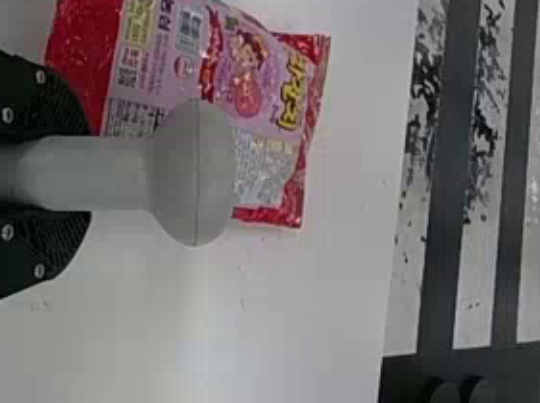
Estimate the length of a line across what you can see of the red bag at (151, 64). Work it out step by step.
Real size ~ 22.1 cm
Edges: (55, 17), (309, 141)
Size in pixels = sqrt((309 - 55)**2 + (141 - 17)**2) = 283 px
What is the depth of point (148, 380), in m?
0.315
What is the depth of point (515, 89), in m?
2.465
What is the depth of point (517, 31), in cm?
249.7
